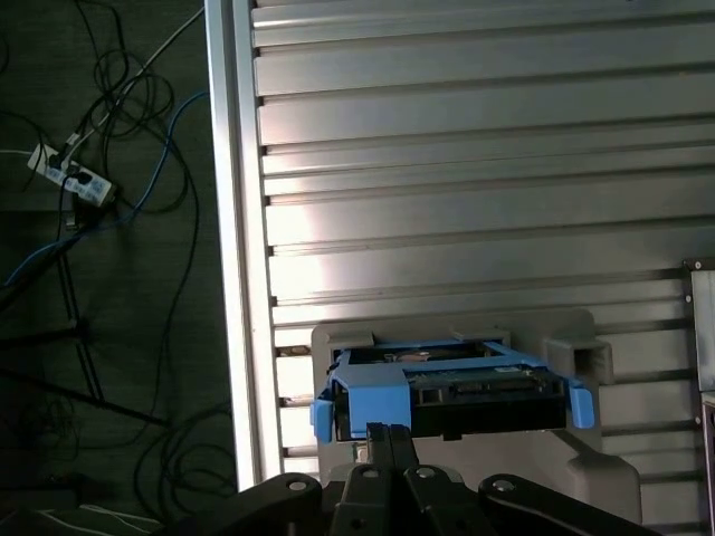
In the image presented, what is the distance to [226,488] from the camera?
119.5 cm

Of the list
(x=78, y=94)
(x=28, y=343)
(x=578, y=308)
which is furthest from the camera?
(x=78, y=94)

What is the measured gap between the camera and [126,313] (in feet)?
3.908

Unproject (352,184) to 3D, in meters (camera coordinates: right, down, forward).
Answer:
(-0.004, -0.070, 0.350)

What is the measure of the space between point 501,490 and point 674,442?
0.331 metres

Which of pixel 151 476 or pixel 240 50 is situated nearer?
pixel 240 50

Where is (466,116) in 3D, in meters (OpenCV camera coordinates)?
(0.086, -0.125, 0.349)

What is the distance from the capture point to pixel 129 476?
1.196m

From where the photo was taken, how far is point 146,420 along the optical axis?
114.5cm

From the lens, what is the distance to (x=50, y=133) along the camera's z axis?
1.191 metres

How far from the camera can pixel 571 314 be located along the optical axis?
34.2 centimetres

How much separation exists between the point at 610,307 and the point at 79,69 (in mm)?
1402

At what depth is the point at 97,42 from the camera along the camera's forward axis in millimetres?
1188

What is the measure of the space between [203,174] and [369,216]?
96.6cm

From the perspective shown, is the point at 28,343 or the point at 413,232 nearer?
the point at 413,232

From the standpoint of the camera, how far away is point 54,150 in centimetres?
116.9

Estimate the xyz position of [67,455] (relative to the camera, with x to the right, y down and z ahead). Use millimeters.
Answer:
(-794, 497, 1196)

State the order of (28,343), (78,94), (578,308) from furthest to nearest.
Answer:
(78,94) > (28,343) > (578,308)

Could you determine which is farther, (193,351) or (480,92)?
(193,351)

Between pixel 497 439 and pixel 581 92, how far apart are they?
0.281 m

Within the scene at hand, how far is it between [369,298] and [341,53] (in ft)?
0.647

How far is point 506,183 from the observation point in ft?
1.141

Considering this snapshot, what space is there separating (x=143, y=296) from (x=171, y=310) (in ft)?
0.283
